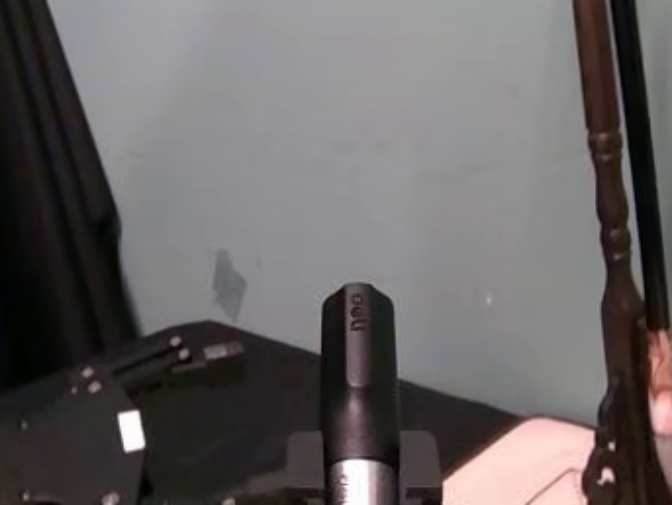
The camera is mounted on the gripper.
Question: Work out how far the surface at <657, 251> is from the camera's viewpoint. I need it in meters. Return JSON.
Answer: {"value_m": 0.29}

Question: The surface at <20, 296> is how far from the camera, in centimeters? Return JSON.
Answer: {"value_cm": 92}

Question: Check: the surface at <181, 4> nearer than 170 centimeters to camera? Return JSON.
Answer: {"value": true}

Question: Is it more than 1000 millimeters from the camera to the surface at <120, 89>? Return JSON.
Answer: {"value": false}

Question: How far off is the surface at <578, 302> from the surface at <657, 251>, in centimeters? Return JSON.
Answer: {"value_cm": 18}

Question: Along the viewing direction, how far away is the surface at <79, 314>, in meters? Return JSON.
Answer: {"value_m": 0.90}

